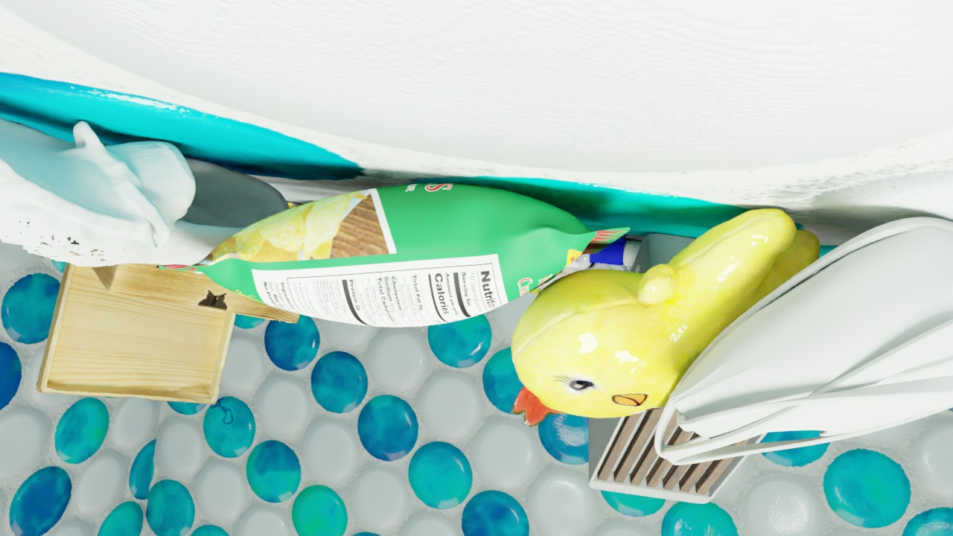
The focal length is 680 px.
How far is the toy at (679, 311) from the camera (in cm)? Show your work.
Opposite edges: (512, 360), (820, 251)
True span ≈ 19.8 cm
Span in pixels = √((820 − 512)² + (360 − 251)²) = 327 px
Depth = focal length × true span / span in pixels = 680 × 19.8 / 327 = 41.2 cm
